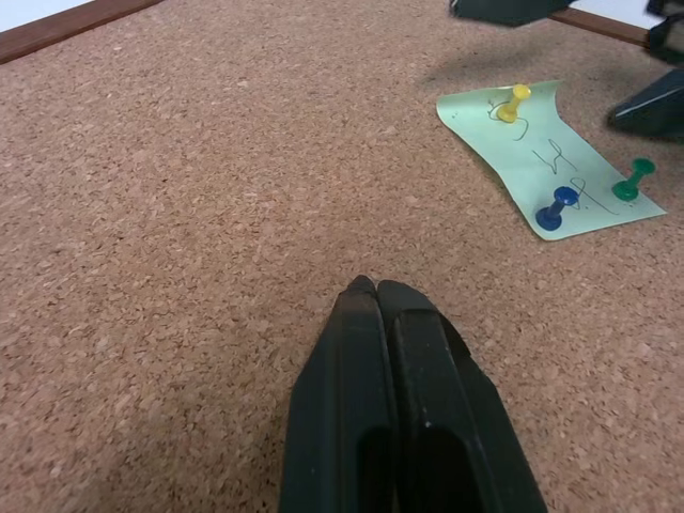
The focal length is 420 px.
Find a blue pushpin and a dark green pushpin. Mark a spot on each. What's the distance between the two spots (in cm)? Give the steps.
Blue pushpin: pixel (566, 197), depth ≈ 11.9 cm
Dark green pushpin: pixel (625, 189), depth ≈ 13.9 cm
Offset in the image plane ≈ 3.1 cm
Depth offset = 13.9 - 11.9 = 2.0 cm
Total distance = √(offset in the image plane² + depth offset²) = √(3.1² + 2.0²) = 3.7 cm
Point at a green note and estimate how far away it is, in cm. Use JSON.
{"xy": [538, 154], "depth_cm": 15.1}
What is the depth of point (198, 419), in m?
0.09
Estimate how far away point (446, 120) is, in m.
0.16
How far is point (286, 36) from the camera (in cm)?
19.1
